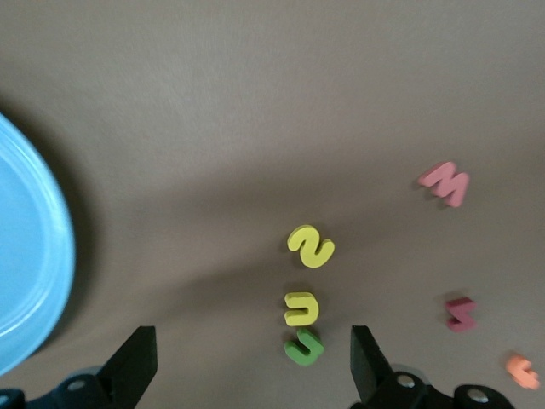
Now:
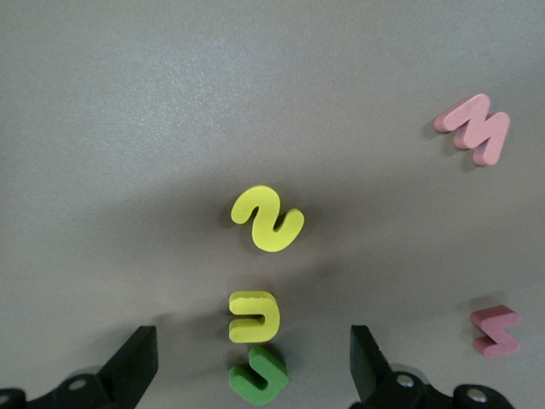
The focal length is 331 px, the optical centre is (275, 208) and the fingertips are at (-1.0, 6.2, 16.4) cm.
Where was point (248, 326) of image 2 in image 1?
[298, 315]
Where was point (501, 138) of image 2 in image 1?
[463, 189]
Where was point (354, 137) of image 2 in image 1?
[365, 191]
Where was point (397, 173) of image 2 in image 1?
[393, 213]
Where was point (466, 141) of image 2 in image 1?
[439, 192]
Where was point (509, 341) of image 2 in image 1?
[470, 321]
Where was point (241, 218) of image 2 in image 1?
[294, 247]
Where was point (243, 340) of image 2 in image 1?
[295, 324]
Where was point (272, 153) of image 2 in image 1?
[313, 204]
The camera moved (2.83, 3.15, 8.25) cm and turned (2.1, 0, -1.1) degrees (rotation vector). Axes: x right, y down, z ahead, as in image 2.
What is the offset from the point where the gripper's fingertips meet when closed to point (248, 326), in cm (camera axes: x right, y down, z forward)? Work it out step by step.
In image 1: (298, 315)
Lens distortion: small
Corrected for the turn = (298, 315) rotated by (-2.1, 0, 1.1) degrees = (296, 329)
Shift in x = 296 - 248 = 48 px
Pixels from centre = 296 - 275 = 21 px
Depth = (focal length * move right - pixels from centre * move ahead) / shift = (331 * 2.83 - 21 * 8.25) / 48 = (936.73 - 173.25) / 48 = 763.48 / 48 = 15.9 cm
Right of the camera = (x - centre x) * depth / focal length = (248 - 275) * 15.9 / 331 = -1.3 cm
Down from the camera = (y - centre y) * depth / focal length = (326 - 208) * 15.9 / 331 = 5.7 cm
From the fingertips = (right, down, depth) - fingertips = (-1.3, 5.7, 15.9) - (-1.0, 6.2, 16.4) = (-0.3, -0.5, -0.5) cm
Between the fingers? yes
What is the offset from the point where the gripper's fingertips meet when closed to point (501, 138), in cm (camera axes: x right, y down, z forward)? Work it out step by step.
In image 1: (463, 189)
Lens distortion: small
Corrected for the turn = (463, 189) rotated by (-2.1, 0, 1.1) degrees = (463, 205)
Shift in y = 205 - 138 = 67 px
Pixels from centre = 205 - 208 = -3 px
Depth = (focal length * move down - pixels from centre * move ahead) / shift = (331 * 3.15 - (-3) * 8.25) / 67 = (1042.65 - (-24.75)) / 67 = 1067.4 / 67 = 15.9 cm
Right of the camera = (x - centre x) * depth / focal length = (501 - 275) * 15.9 / 331 = 10.9 cm
Down from the camera = (y - centre y) * depth / focal length = (138 - 208) * 15.9 / 331 = -3.4 cm
From the fingertips = (right, down, depth) - fingertips = (10.9, -3.4, 15.9) - (-1.0, 6.2, 16.4) = (11.9, -9.6, -0.5) cm
Between the fingers? no
